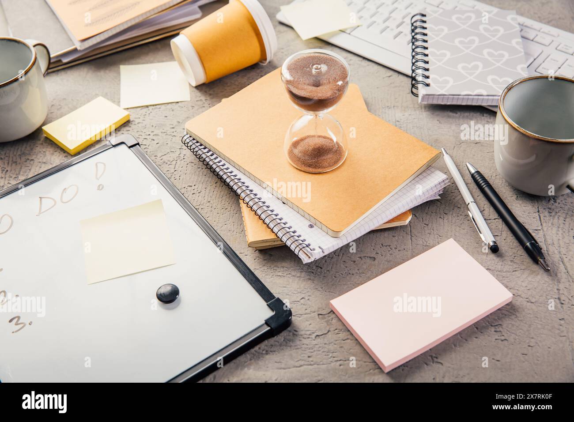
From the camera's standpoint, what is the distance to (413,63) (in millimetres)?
900

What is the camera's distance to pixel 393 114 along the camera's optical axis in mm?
859

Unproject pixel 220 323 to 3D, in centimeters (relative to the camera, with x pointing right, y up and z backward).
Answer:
(-8, -14, -59)

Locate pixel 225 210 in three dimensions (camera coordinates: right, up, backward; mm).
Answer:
(-94, 0, -727)

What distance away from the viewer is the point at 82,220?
70 cm

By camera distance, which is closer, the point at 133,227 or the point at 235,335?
the point at 235,335

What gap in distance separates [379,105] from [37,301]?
0.63 metres

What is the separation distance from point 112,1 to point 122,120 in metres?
0.32

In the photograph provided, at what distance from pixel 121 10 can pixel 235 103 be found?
0.37 meters

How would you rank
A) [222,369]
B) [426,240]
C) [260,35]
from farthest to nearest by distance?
[260,35]
[426,240]
[222,369]

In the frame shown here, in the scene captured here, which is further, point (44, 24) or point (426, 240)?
point (44, 24)

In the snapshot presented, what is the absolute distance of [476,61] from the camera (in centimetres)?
88

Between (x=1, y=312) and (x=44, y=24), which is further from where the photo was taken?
(x=44, y=24)

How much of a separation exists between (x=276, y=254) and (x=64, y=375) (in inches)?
11.7

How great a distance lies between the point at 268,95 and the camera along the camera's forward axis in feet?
2.75

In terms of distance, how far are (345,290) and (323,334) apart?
0.23ft

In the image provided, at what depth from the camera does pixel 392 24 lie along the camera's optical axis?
1003 mm

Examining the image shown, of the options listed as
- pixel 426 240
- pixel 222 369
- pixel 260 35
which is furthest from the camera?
pixel 260 35

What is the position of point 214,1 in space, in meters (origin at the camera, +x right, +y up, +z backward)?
(-0.16, 0.48, -1.09)

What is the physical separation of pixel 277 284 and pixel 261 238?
0.22 ft

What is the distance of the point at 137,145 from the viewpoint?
80 cm

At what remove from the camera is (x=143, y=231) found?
2.24 feet

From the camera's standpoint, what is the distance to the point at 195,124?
0.79 meters
